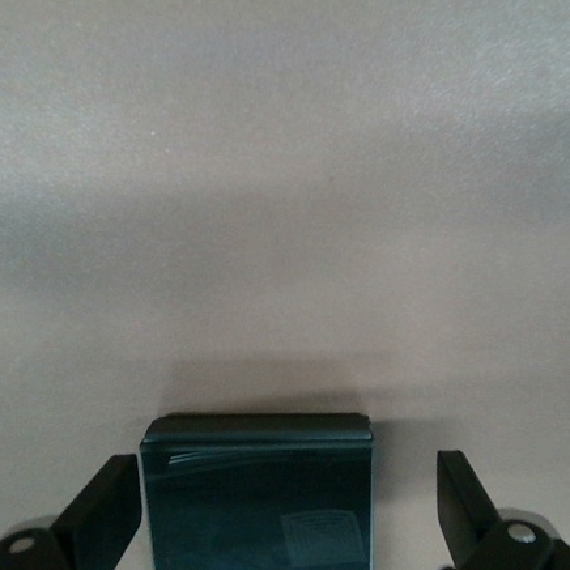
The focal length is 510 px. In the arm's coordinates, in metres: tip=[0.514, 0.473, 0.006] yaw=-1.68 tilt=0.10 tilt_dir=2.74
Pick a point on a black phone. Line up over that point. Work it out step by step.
Black phone: pixel (256, 503)
Spot straight below the gripper: (288, 462)
Error right in the picture ≈ -0.008 m
Error up in the picture ≈ -0.006 m
Picture right, in the arm's axes = (cos(yaw), sin(yaw)) = (cos(-1.68), sin(-1.68)) = (-0.109, -0.994)
Picture up, in the arm's axes = (-sin(yaw), cos(yaw)) = (0.994, -0.109)
Move = error right × picture right + error up × picture up = -0.008 × (-0.109, -0.994) + (-0.006) × (0.994, -0.109) = (-0.005, 0.009) m
Goal = tip + move = (0.514, 0.473) + (-0.005, 0.009) = (0.509, 0.482) m
Length of the move = √((-0.005)² + 0.009²) = 0.010 m
Lined up before the move (within 0.02 m)? 0.010 < 0.02, so yes
